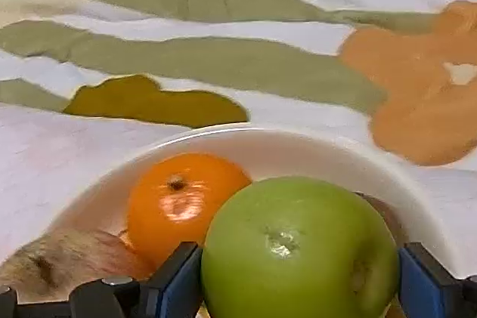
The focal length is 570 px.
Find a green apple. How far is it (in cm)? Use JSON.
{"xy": [298, 267], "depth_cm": 11.7}
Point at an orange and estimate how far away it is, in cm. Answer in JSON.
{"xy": [176, 199], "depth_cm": 22.7}
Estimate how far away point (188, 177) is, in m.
0.230
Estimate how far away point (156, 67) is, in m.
0.701
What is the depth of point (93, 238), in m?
0.203
